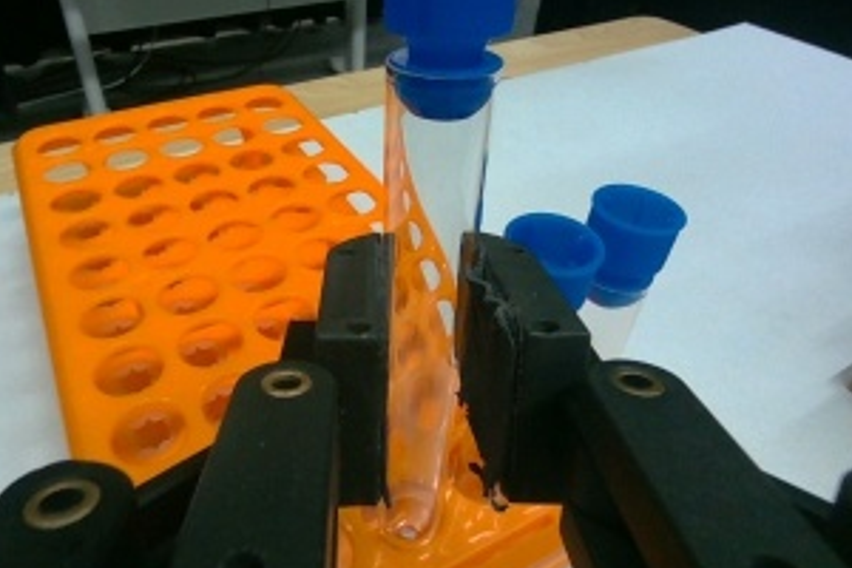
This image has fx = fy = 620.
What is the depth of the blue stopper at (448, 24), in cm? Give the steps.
Actual span ≈ 1.2 cm
Edge pixels: (387, 24), (512, 24)
Span in the image = 512 − 387 = 125 px
Distance from the camera = focal length × actual span / span in the image = 620 × 1.2 / 125 = 6.0 cm
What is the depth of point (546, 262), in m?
0.102
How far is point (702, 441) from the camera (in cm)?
6.2
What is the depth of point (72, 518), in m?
0.058
